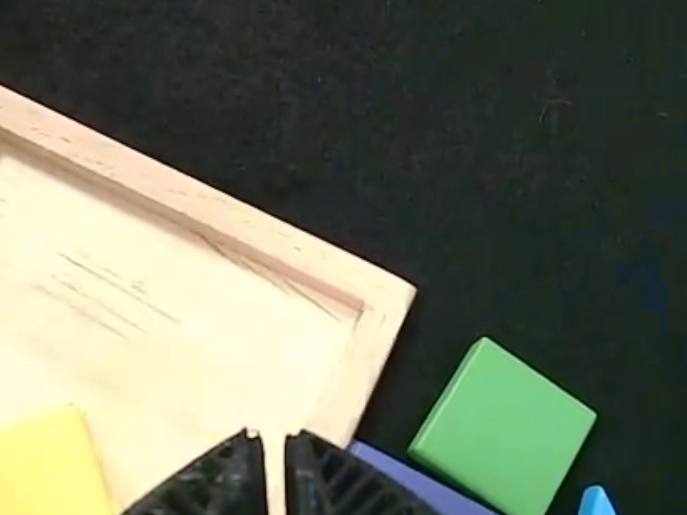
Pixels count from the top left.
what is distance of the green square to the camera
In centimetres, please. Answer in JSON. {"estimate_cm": 18.7}
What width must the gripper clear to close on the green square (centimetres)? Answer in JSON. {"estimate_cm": 3.6}
